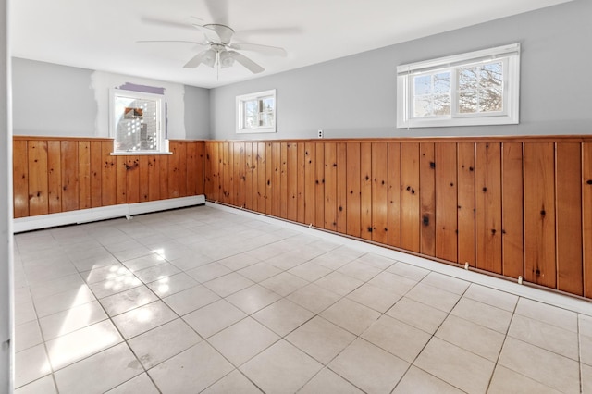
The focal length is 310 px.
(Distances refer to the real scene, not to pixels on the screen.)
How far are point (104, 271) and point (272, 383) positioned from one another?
2198mm

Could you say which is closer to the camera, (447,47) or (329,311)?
(329,311)

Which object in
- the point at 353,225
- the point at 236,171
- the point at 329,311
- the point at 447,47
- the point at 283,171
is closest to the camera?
the point at 329,311

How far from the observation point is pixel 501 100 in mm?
2910

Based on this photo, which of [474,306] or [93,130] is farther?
[93,130]

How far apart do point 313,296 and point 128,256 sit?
2134mm

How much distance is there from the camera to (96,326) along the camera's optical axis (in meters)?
2.06

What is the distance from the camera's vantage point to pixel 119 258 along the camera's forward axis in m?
3.31

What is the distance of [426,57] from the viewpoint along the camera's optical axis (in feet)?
10.9

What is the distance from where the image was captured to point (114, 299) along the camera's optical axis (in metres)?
2.43

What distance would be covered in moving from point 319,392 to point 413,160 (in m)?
2.39

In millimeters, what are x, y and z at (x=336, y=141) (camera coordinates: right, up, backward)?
(499, 695, -3881)

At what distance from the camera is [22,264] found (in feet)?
10.2

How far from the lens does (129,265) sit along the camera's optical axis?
3.10m

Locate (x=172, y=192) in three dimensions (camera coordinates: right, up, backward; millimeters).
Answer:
(-2339, 79, -5922)

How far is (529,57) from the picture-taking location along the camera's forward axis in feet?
8.86

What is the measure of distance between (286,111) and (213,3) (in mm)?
2300

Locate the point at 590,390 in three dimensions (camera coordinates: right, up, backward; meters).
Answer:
(1.46, -0.96, -1.55)

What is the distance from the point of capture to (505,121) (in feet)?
9.29

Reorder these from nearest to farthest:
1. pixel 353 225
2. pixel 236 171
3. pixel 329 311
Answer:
pixel 329 311 → pixel 353 225 → pixel 236 171

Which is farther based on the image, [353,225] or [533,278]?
[353,225]

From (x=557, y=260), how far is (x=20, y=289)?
4.27 meters

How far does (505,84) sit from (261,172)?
11.0 feet
